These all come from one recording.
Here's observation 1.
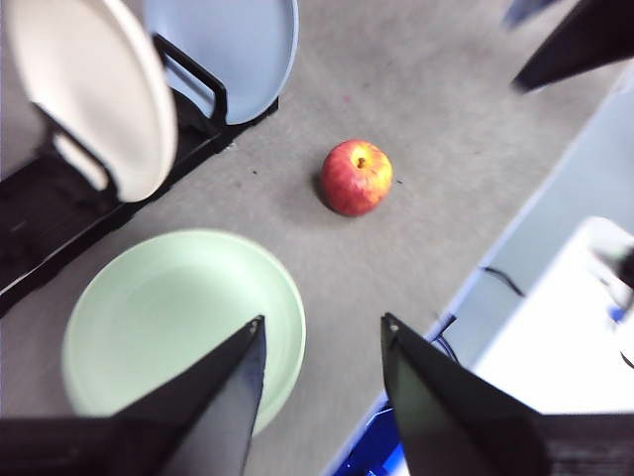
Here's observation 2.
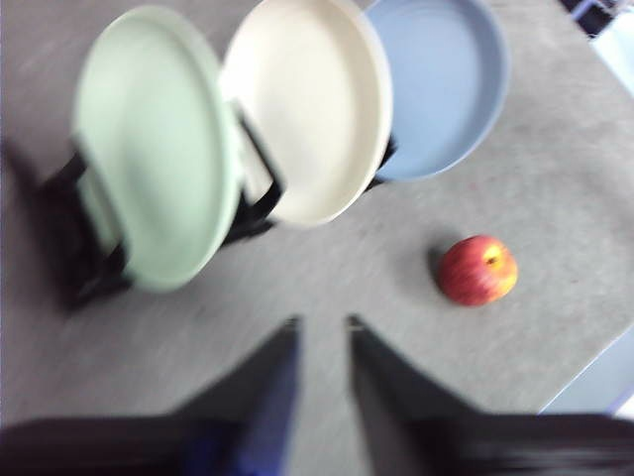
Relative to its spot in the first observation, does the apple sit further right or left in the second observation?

right

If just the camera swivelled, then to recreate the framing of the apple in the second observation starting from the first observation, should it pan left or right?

left

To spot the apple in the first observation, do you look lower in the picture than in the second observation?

no

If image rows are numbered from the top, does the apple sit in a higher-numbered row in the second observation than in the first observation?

yes

